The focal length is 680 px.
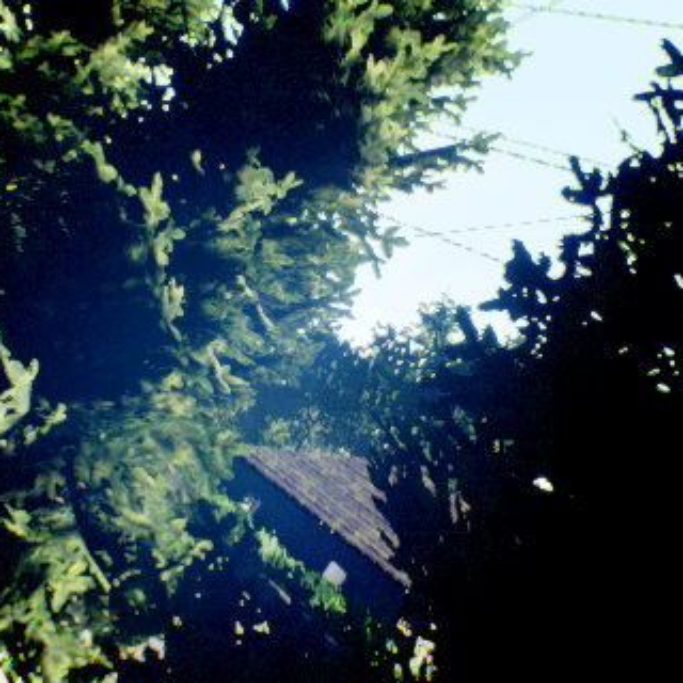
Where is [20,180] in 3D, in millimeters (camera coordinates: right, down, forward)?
(-5015, -2531, 10489)

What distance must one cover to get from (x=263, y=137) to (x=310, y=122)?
680mm

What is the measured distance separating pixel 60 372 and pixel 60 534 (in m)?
1.65

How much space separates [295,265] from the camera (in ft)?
22.6

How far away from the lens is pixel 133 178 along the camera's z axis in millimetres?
6826

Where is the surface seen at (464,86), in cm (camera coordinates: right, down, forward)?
(168, -348, 915)

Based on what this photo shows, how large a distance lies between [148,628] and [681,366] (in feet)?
12.0

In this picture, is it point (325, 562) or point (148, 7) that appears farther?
point (325, 562)

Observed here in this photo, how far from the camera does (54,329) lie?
6614 mm

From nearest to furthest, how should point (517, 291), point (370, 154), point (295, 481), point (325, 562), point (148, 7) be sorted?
point (517, 291) < point (370, 154) < point (148, 7) < point (325, 562) < point (295, 481)

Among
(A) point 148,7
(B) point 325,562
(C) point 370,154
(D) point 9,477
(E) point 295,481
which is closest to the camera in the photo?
(D) point 9,477

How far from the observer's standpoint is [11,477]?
6.18 metres

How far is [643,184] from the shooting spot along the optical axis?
17.6 ft

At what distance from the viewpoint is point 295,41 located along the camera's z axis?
7012 mm

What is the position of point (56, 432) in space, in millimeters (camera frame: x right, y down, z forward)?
(-2399, 756, 5769)

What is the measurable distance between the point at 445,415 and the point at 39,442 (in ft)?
11.4

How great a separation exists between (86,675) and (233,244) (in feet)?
13.5

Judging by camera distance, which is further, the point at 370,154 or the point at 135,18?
the point at 135,18

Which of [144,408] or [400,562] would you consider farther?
[144,408]

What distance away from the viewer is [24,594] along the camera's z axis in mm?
5242

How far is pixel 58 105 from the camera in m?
10.3

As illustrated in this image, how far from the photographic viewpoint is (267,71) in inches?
269

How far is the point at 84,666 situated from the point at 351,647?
1.68m
